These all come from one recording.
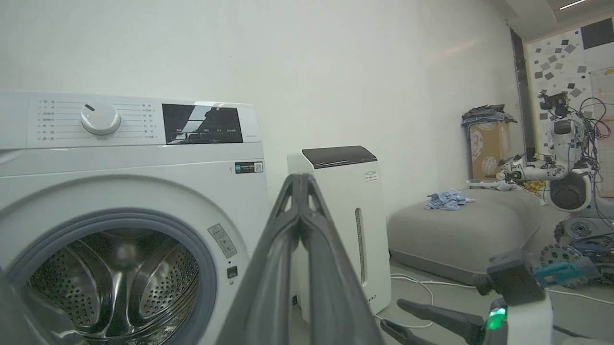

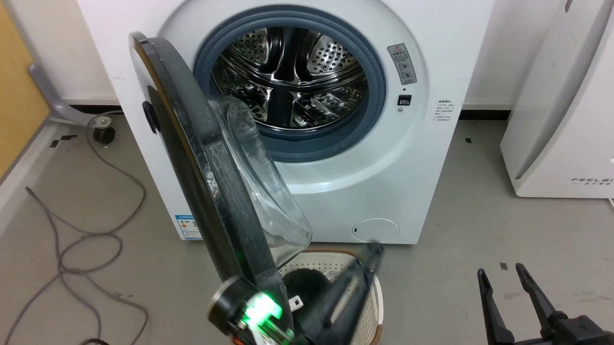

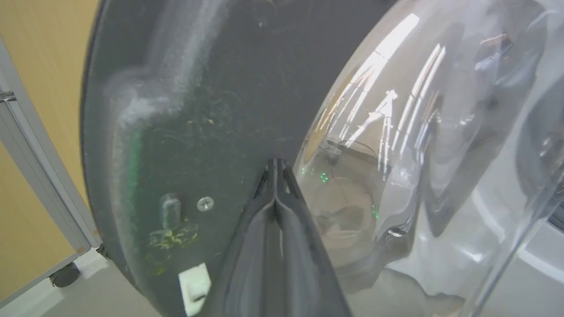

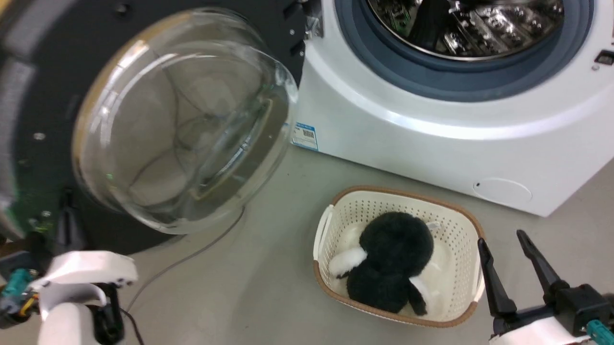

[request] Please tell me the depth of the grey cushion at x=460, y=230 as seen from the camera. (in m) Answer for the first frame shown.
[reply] 1.11 m
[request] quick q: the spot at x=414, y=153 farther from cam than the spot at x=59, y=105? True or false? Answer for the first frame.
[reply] True
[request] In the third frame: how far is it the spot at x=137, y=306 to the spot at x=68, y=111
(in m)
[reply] 0.54 m
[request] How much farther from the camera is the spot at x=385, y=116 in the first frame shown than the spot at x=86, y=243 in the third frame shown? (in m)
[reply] 0.79 m
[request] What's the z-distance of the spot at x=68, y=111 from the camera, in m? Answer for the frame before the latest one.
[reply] 0.53 m
